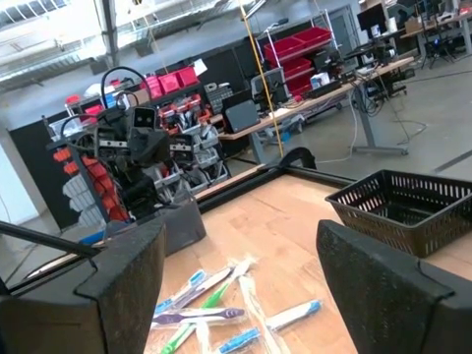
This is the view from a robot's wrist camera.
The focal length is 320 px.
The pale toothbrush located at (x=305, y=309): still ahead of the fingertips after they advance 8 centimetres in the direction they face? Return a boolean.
true

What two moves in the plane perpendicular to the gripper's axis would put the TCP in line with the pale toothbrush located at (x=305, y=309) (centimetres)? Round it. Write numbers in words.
nine centimetres right, twenty centimetres down

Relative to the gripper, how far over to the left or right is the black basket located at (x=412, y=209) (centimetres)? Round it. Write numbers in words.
twenty-seven centimetres right

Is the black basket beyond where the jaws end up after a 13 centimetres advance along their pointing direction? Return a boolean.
true

